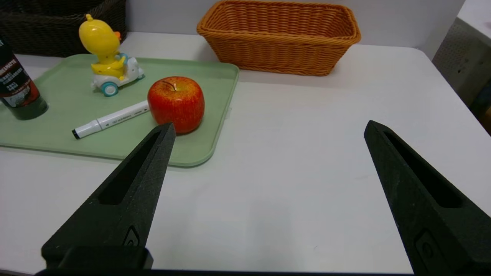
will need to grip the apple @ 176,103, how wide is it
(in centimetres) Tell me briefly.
Around 7.4 centimeters, I'd say.
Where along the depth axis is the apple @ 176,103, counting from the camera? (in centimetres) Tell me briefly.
Estimated at 32.3 centimeters.
